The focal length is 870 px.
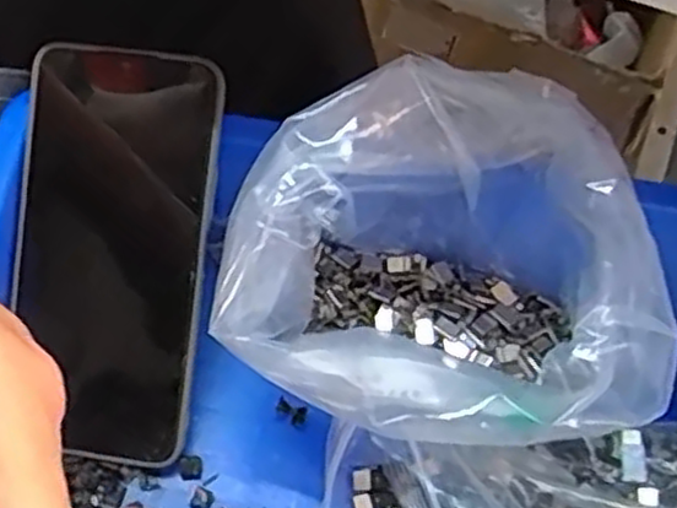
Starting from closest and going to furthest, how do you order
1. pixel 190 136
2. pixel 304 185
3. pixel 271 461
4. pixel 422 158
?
pixel 304 185 → pixel 422 158 → pixel 271 461 → pixel 190 136

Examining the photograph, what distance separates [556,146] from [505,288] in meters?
0.09

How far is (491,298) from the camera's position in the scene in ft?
1.25

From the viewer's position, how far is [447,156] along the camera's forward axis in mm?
318

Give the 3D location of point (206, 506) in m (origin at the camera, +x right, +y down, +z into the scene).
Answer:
(-0.053, 0.101, 0.342)

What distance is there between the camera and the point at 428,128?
311 millimetres

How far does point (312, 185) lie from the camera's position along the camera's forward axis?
285mm

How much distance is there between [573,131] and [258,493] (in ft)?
0.60

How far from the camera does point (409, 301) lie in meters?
0.38

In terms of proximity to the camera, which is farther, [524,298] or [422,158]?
[524,298]

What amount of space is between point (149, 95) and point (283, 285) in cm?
46.2

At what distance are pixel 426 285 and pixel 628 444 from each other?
0.10 m

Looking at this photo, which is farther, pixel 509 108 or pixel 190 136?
pixel 190 136

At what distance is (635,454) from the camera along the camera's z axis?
342 mm

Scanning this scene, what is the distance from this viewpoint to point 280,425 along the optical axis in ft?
1.19

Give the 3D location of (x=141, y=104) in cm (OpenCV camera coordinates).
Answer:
(-16.6, -12.6, 73.1)

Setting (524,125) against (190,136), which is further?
(190,136)

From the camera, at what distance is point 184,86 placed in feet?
2.32

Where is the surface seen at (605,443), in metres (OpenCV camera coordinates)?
(0.104, 0.075, 0.346)

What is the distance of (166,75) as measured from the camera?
0.71 metres

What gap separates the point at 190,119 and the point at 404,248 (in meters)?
0.38

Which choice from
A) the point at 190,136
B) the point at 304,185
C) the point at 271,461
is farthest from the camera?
the point at 190,136

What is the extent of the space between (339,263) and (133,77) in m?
0.41
